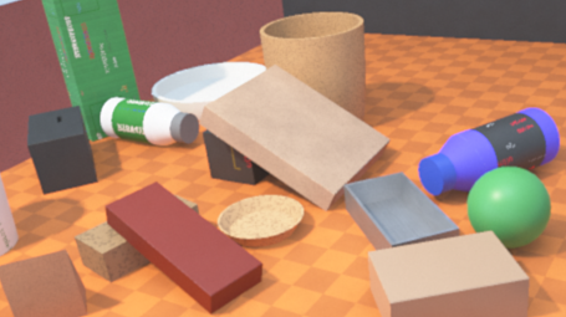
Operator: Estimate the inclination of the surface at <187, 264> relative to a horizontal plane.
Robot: roughly 15°
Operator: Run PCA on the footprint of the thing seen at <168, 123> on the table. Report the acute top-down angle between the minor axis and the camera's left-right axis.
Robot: roughly 54°
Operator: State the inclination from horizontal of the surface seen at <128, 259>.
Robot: roughly 90°
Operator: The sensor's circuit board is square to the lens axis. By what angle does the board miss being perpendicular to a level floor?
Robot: roughly 24°
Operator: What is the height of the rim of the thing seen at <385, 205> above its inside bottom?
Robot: roughly 0.020 m
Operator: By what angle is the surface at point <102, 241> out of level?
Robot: roughly 0°
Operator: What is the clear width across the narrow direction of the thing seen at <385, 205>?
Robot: roughly 0.044 m
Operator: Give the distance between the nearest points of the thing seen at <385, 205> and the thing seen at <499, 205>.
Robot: roughly 0.010 m
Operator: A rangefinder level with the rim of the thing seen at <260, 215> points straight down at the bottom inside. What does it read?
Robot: roughly 0.010 m
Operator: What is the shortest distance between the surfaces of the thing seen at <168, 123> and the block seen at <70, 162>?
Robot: roughly 0.019 m
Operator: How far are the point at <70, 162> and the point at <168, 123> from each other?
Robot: roughly 0.102 m
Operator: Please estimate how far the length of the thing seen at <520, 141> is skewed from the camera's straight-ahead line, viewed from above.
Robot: roughly 65°
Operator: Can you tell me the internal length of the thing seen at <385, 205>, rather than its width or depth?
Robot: roughly 0.093 m
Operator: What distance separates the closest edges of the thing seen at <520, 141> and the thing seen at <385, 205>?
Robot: roughly 0.011 m
